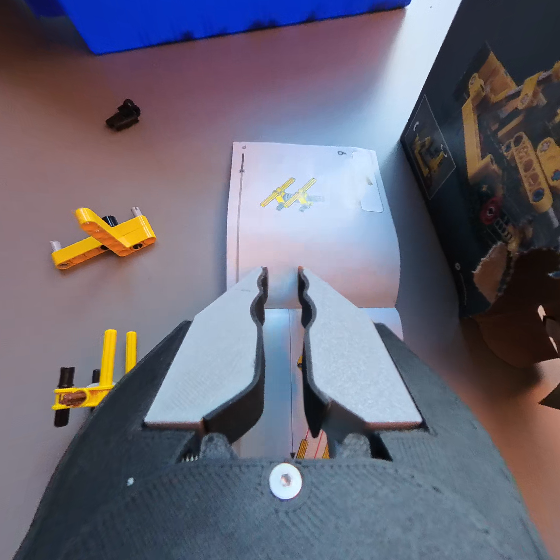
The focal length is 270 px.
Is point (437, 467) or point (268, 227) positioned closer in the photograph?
point (437, 467)

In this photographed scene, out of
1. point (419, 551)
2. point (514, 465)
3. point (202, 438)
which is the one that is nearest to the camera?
point (419, 551)

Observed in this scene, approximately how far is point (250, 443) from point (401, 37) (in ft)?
1.082

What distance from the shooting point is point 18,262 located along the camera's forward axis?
16.0 cm

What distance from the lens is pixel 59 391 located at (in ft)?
0.365

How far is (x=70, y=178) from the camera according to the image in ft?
0.588

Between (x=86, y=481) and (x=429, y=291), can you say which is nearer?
(x=86, y=481)

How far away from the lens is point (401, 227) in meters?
0.183

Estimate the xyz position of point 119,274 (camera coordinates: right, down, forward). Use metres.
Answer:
(-0.094, -0.002, 0.161)

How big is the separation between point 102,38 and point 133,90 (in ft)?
0.127

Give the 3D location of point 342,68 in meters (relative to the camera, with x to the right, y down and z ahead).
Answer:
(0.050, -0.167, 0.225)

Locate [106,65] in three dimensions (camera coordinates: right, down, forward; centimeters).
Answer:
(-12.6, -15.5, 21.1)

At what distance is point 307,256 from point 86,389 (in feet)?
0.413

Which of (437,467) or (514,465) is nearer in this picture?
(437,467)

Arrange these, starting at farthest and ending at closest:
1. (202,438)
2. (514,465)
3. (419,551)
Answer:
1. (514,465)
2. (202,438)
3. (419,551)

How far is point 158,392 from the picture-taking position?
69 mm

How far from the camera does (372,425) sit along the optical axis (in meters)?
0.061

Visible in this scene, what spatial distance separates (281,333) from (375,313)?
0.058 metres

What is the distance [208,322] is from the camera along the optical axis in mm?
94

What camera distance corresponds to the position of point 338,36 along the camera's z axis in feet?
0.776

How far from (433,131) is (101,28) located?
231 millimetres

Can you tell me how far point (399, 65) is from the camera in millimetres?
230
